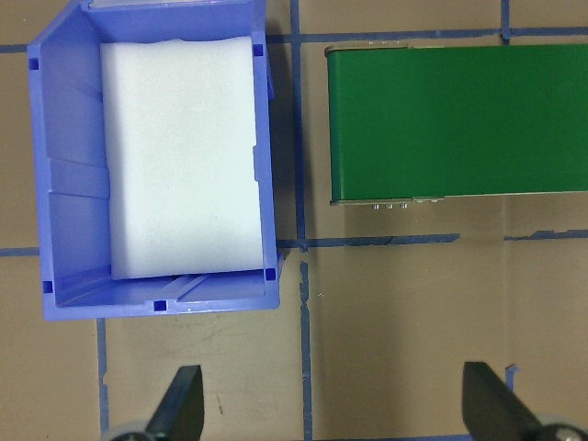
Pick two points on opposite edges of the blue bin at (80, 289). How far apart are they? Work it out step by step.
Physical size ≈ 20.2 cm
Edges: (35, 162), (269, 149)
Apparent size = sqrt((269 - 35)^2 + (162 - 149)^2) = 234 px
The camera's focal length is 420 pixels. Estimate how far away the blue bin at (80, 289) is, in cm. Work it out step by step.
Depth = focal length * physical size / apparent size = 420 * 20.2 / 234 = 36.3 cm
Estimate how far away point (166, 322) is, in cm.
49.8
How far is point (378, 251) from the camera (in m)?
0.493
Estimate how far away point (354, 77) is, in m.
0.421
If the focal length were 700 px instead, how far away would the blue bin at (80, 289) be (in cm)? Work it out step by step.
Depth = focal length * physical size / apparent size = 700 * 20.2 / 234 = 60.4 cm
